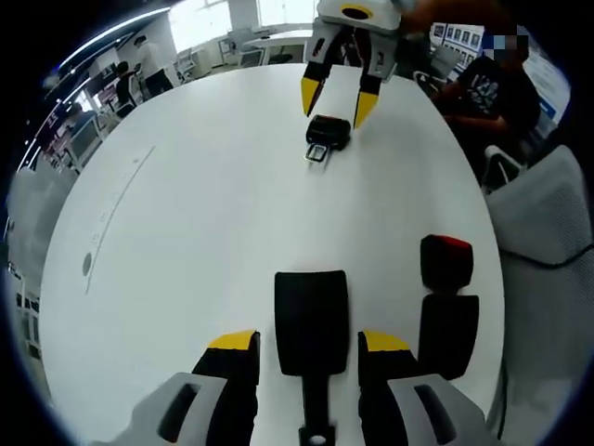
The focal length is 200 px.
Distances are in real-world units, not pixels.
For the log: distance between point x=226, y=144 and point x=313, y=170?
approximately 13.9 centimeters
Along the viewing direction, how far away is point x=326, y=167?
approximately 21.5 centimeters
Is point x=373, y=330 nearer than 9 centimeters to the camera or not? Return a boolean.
false
